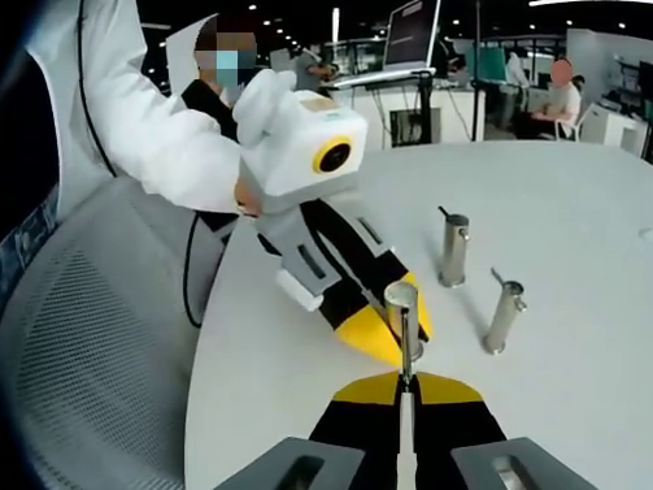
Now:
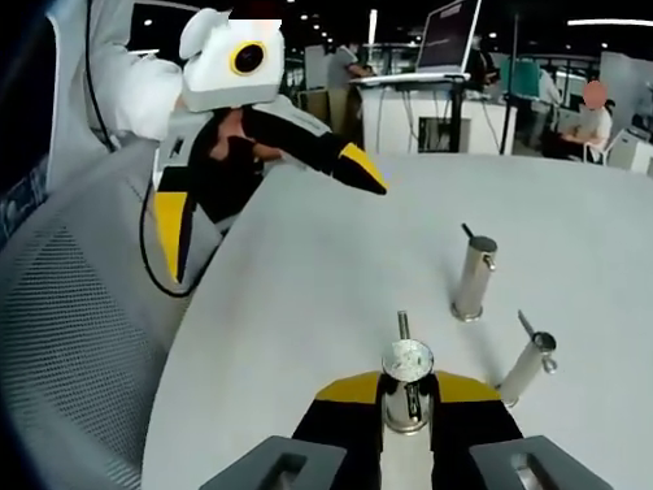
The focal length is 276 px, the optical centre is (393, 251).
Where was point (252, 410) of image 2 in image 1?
[280, 385]
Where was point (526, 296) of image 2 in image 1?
[502, 263]
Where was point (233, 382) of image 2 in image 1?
[259, 366]
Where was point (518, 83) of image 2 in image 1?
[484, 69]
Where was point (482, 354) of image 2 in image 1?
[468, 313]
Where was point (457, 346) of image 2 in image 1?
[447, 309]
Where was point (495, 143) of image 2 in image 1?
[465, 130]
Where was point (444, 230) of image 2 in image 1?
[424, 215]
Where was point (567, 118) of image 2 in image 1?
[537, 97]
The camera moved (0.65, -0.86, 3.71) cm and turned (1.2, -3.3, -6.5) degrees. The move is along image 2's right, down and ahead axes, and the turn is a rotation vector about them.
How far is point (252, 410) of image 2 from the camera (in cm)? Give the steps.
Same point in image 1: (280, 385)
Lens distortion: too large to triangulate
Depth ≈ 13.6 cm
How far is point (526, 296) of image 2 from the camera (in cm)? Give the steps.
Same point in image 1: (502, 263)
Lens distortion: too large to triangulate
Depth ≈ 22.0 cm
